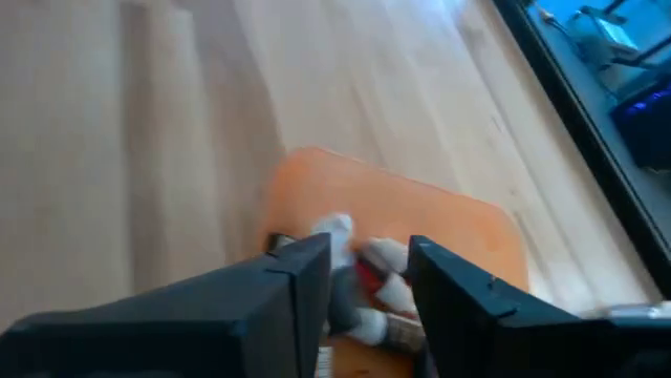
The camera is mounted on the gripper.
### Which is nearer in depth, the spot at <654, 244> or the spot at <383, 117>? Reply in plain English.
The spot at <383, 117> is closer.

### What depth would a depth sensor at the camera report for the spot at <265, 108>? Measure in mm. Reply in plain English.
It's 220 millimeters away.

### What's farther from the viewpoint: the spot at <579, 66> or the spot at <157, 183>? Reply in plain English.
The spot at <579, 66> is deeper.

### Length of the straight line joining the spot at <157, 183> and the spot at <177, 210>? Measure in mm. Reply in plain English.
18 millimeters or so.

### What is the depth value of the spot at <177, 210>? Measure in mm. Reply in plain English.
173 millimeters.

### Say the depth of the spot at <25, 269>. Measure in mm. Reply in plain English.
I'd estimate 140 millimeters.

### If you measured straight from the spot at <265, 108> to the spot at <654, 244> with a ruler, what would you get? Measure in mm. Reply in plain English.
About 359 millimeters.

